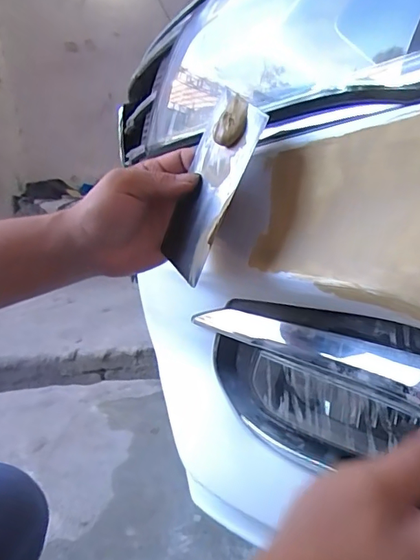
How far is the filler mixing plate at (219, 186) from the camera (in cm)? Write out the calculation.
Endpoints: (247, 100), (174, 266)
Actual span ≈ 13.4 cm
Span in pixels = √((247 - 174)² + (266 - 100)²) = 181 px
Focal length ≈ 460 px
Distance = focal length × actual span / span in pixels = 460 × 13.4 / 181 = 34.1 cm
